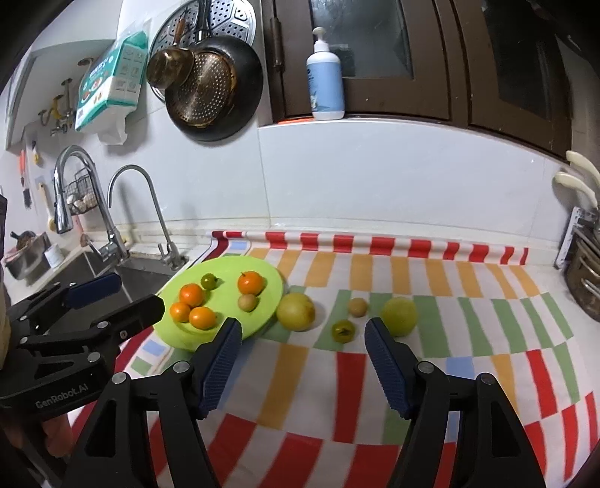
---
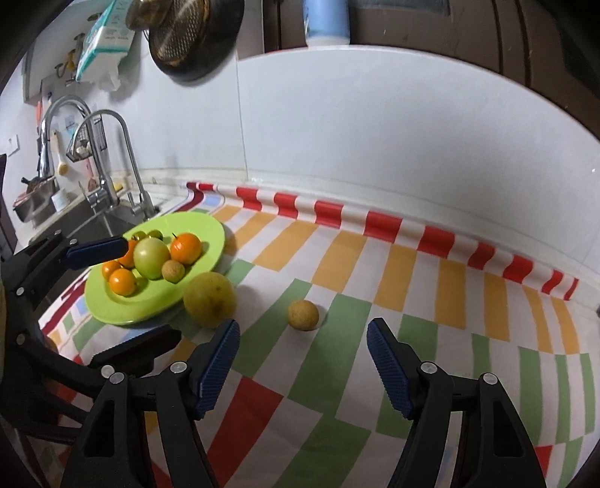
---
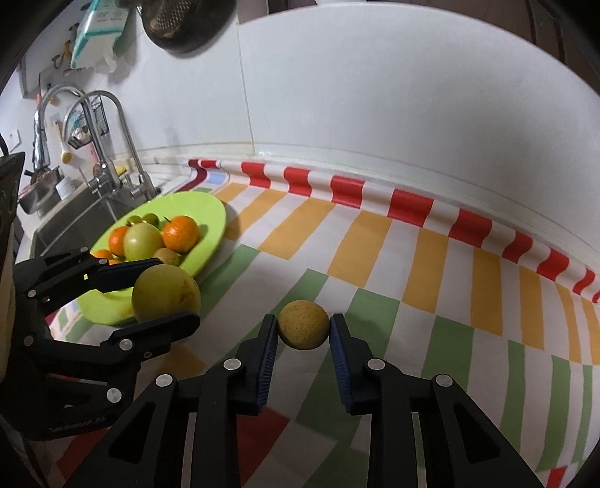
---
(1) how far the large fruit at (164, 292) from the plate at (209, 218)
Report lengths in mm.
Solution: 149 millimeters.
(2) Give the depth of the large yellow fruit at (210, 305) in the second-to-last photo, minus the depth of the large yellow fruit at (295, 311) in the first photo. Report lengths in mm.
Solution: -103 millimeters.
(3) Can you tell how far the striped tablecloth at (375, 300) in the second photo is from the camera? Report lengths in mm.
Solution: 221 millimeters.
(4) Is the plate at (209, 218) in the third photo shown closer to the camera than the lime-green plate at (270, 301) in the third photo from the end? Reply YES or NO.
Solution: YES.
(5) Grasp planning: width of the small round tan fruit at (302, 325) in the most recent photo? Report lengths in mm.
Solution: 26 millimeters.
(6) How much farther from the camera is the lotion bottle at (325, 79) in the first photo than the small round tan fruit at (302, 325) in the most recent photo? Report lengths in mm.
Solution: 199 millimeters.
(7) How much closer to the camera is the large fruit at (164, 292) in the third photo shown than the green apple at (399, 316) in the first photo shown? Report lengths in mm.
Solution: 137 millimeters.
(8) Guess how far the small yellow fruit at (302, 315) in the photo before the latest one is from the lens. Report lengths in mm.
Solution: 188 millimeters.
